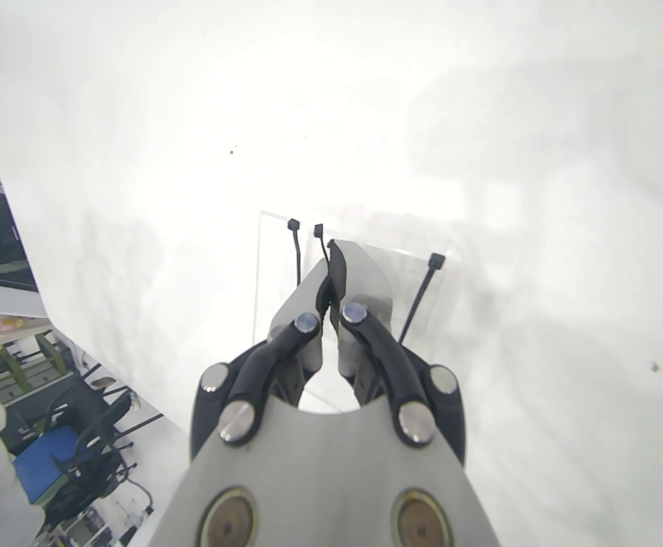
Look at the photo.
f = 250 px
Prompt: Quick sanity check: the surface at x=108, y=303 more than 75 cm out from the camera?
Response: No.

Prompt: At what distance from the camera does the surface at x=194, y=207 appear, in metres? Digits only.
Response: 0.19

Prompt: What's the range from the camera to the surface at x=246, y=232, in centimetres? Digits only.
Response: 17

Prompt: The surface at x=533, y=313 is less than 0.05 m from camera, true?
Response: No.

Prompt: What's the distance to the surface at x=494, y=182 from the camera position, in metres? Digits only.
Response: 0.10

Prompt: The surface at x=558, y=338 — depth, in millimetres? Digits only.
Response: 108

